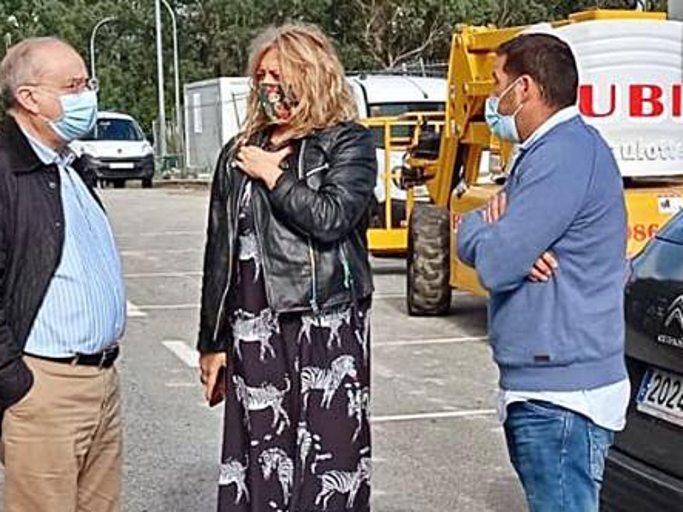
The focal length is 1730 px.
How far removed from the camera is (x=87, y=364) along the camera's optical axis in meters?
4.73

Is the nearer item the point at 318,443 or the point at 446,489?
the point at 318,443

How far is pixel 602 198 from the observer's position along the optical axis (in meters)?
4.25

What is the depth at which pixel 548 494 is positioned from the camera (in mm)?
4229

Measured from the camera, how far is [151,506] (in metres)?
7.51

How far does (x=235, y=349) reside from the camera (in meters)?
5.18

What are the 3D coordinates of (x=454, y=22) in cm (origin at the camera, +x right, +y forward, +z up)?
(383, 5882, 795)

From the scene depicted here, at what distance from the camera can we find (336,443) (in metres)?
5.19

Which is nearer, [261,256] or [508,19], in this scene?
[261,256]

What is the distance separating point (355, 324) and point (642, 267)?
93 cm

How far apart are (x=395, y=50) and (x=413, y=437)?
2074 inches

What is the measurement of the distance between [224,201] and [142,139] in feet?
116

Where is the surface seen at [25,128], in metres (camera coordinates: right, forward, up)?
(-0.85, 4.75, 0.34)

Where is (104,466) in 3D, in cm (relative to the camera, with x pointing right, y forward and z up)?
(-66, 491, -59)

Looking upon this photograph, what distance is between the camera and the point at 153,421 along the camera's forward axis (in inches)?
374

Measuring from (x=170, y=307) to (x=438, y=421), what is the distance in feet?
19.6

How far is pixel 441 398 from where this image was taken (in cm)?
1013

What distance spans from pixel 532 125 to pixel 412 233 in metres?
9.84

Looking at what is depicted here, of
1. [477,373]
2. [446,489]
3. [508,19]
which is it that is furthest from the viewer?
[508,19]

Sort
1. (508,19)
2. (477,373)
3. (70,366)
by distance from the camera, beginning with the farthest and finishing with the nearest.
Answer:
(508,19), (477,373), (70,366)

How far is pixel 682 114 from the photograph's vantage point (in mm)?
12019

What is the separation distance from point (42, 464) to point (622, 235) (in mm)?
1652
